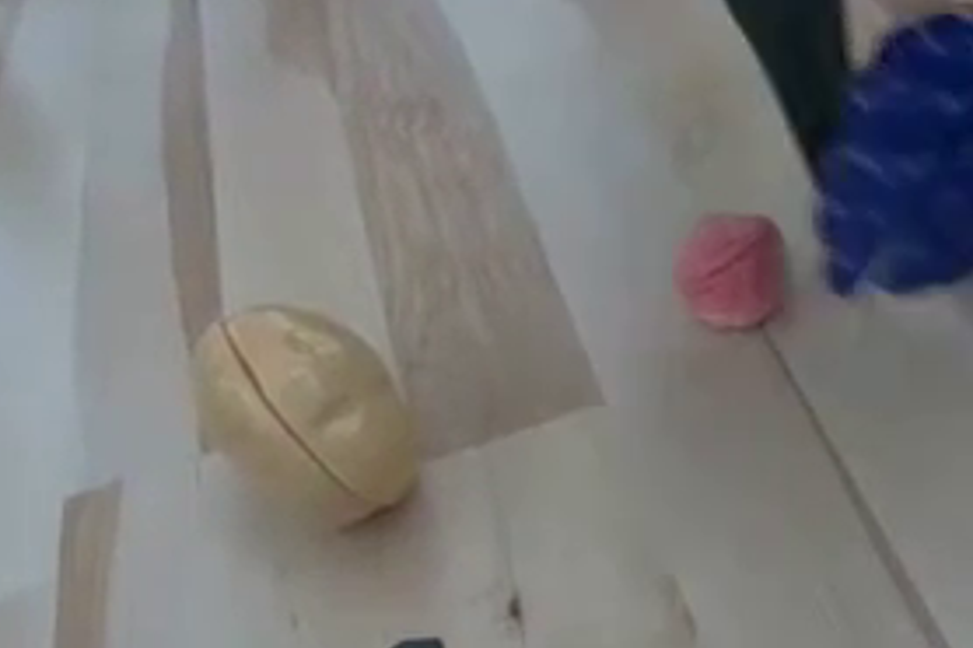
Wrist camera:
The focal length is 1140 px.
Operator: Jaw opening for the small pink ball at [729, 253]?
Robot: ~2.5 cm
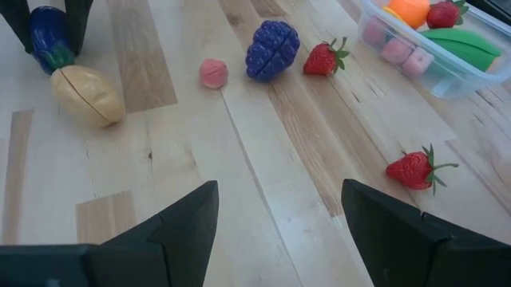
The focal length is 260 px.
Operator: Jaw opening for the tan potato?
Robot: ~3.7 cm
